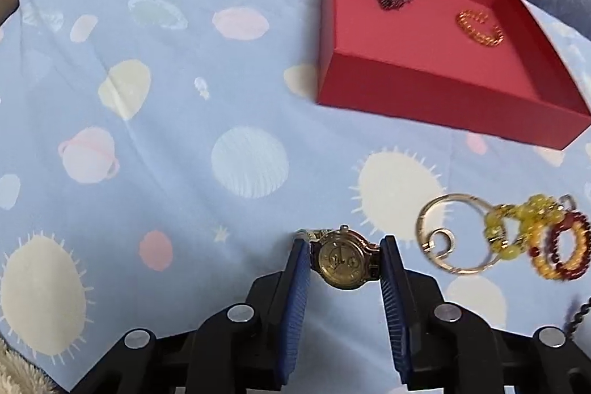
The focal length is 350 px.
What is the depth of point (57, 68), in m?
0.188
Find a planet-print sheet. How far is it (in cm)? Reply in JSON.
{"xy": [172, 106], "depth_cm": 20.2}
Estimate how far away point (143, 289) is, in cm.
14.1
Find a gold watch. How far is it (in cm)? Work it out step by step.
Location: (342, 257)
Opposite edges: (338, 229), (348, 290)
Apparent size = sqrt((348 - 338)^2 + (290 - 229)^2) = 62 px
True size: about 2.3 cm
Distance from the camera = focal length * true size / apparent size = 350 * 2.3 / 62 = 13.0 cm
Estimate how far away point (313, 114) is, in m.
0.231
